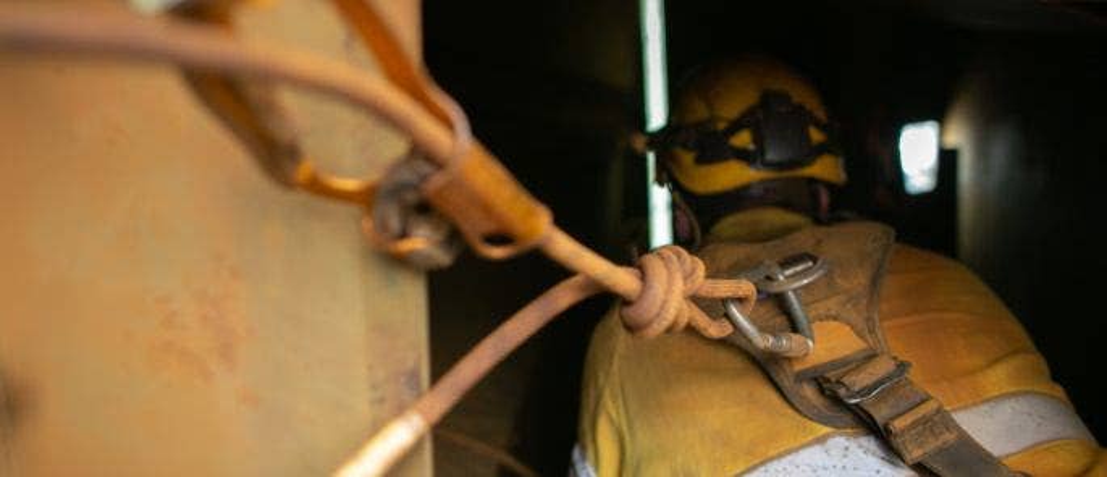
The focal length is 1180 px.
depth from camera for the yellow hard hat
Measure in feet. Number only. 5
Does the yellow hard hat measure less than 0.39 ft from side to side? no
